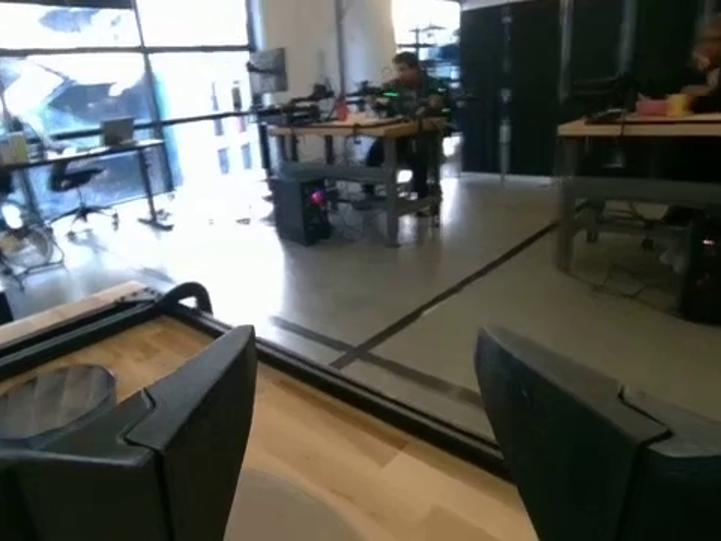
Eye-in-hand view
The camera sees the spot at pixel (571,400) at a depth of 7 centimetres.
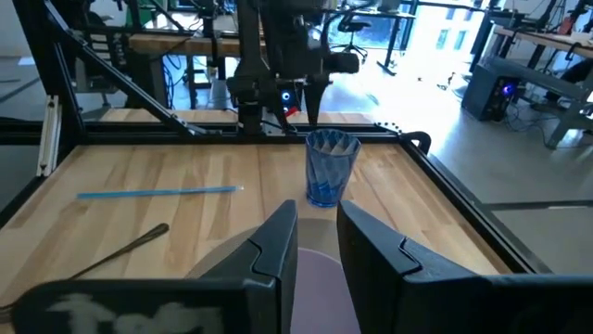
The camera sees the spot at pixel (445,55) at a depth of 464 centimetres.
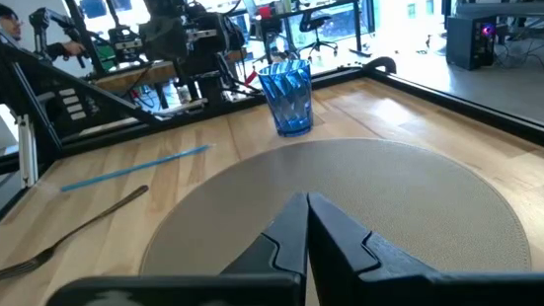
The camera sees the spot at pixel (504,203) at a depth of 30 centimetres.
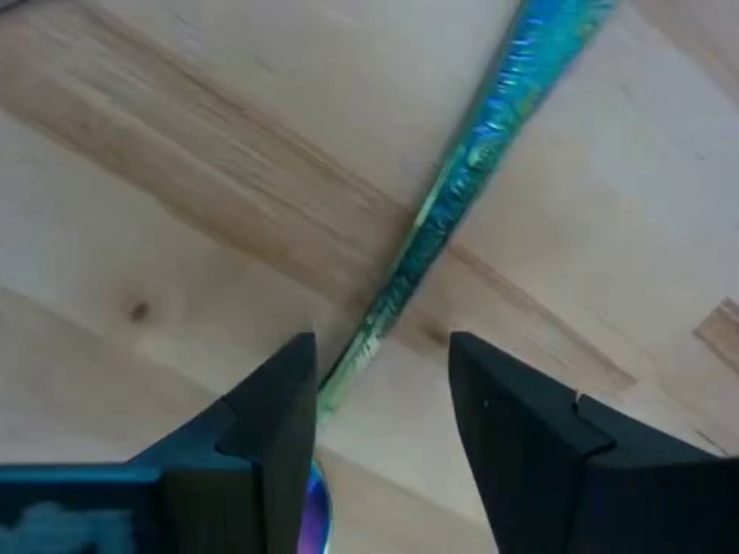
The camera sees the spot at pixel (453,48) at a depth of 9 centimetres.
